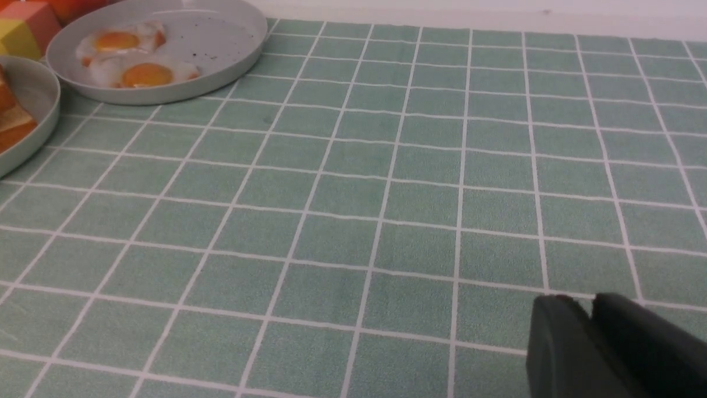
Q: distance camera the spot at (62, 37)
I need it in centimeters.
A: 49.2 centimeters.
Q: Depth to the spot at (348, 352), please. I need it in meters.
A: 0.261 meters.
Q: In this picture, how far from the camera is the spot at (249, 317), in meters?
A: 0.279 meters.
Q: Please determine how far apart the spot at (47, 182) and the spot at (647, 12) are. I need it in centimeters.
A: 54.3 centimeters.
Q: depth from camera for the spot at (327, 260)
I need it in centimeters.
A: 30.6 centimeters.
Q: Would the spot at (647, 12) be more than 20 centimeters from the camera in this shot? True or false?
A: True.
